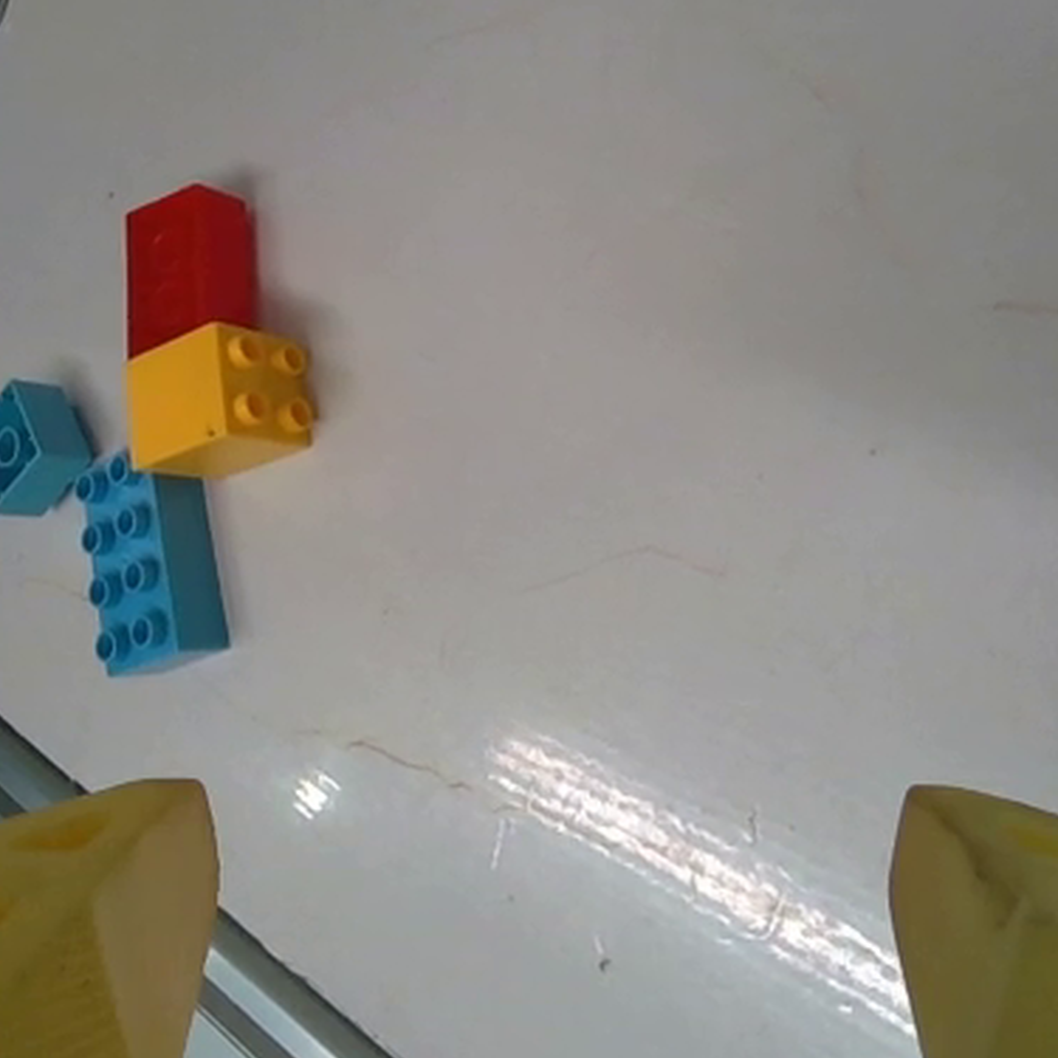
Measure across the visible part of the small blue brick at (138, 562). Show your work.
Real size: about 3.6 cm
Opposite edges: (93, 569), (213, 551)
Size in pixels = sqrt((213 - 93)^2 + (569 - 551)^2) = 121 px
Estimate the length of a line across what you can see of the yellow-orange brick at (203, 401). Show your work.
Real size: about 4.9 cm
Opposite edges: (131, 406), (309, 396)
Size in pixels = sqrt((309 - 131)^2 + (406 - 396)^2) = 178 px
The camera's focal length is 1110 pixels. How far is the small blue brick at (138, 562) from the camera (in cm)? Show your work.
Distance from the camera = focal length * real size / size in pixels = 1110 * 3.6 / 121 = 33.0 cm
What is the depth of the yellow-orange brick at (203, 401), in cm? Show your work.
Distance from the camera = focal length * real size / size in pixels = 1110 * 4.9 / 178 = 30.6 cm
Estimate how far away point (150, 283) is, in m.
0.323
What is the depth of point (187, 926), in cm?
8.8
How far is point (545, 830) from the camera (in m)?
0.259
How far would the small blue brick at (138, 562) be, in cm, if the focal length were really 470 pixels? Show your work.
Distance from the camera = focal length * real size / size in pixels = 470 * 3.6 / 121 = 14.0 cm
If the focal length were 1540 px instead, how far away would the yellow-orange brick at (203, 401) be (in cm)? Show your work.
Distance from the camera = focal length * real size / size in pixels = 1540 * 4.9 / 178 = 42.4 cm
